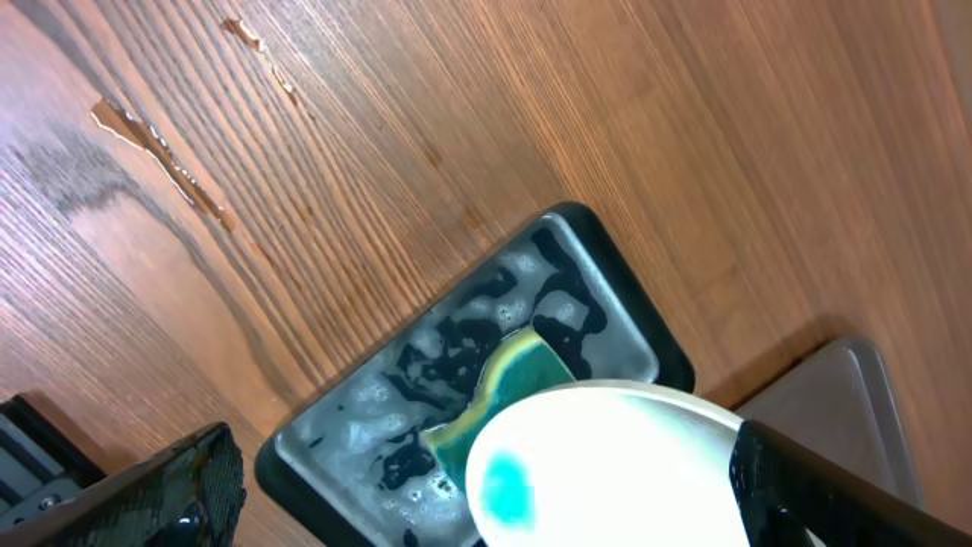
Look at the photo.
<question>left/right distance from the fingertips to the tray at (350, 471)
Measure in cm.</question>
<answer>9.6 cm left</answer>
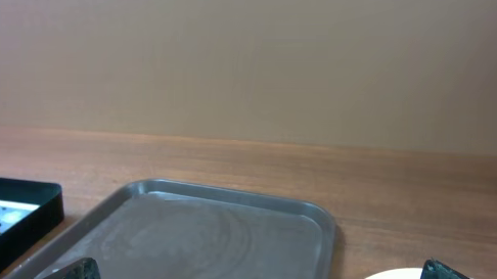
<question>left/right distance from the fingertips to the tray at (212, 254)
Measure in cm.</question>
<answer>5.3 cm left</answer>
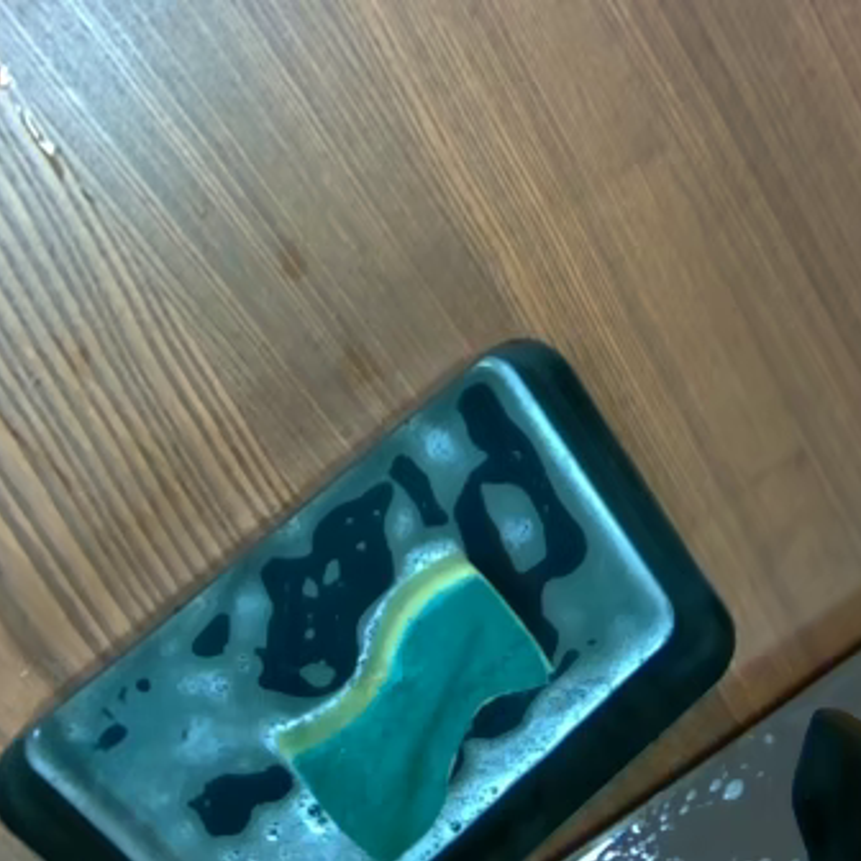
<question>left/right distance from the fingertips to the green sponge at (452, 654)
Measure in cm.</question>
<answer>3.0 cm right</answer>
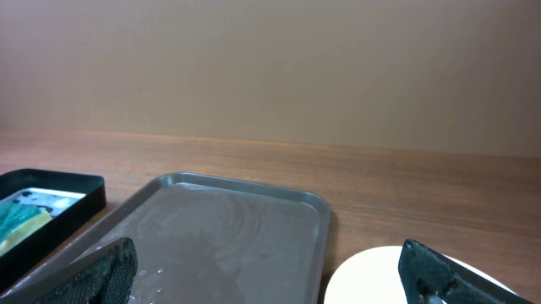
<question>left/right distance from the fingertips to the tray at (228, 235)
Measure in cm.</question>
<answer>5.3 cm left</answer>
